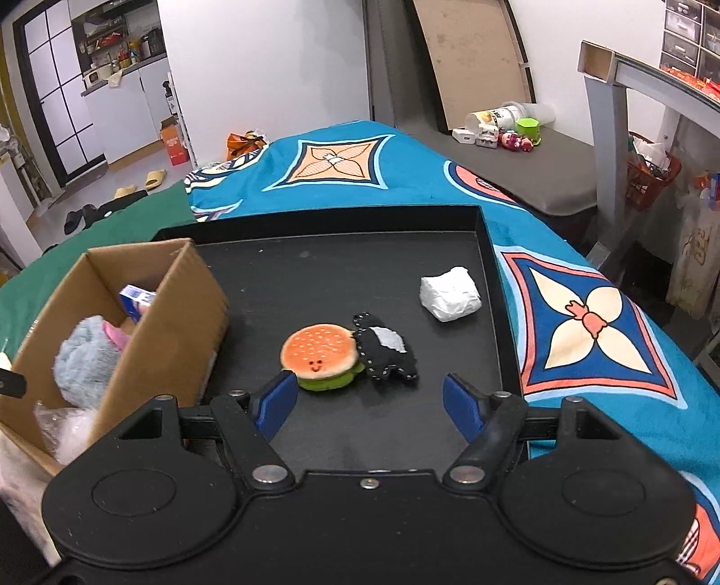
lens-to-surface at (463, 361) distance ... 255 millimetres
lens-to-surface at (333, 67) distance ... 1340 millimetres
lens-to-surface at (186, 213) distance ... 464 millimetres
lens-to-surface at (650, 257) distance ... 576 millimetres
